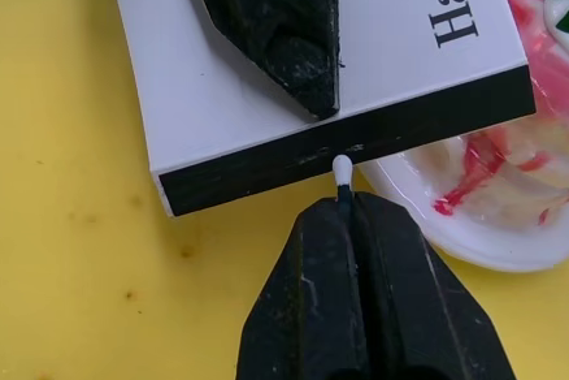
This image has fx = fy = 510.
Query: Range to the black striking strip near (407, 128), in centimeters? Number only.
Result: 10.8
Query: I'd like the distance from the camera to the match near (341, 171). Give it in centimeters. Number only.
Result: 11.0
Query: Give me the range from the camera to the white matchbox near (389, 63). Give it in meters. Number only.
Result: 0.106
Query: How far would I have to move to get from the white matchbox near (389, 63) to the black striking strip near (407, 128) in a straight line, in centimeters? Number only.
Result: 1.4
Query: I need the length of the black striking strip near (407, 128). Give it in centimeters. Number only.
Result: 8.0
